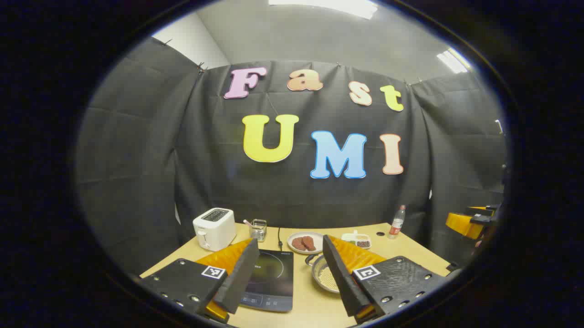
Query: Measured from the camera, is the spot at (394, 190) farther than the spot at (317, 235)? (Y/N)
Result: Y
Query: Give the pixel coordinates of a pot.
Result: (325, 275)
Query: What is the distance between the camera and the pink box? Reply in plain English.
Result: I'd need a view that shows the pink box, and this one doesn't.
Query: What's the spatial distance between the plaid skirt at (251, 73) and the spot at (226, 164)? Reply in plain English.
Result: This photo doesn't show any plaid skirt.
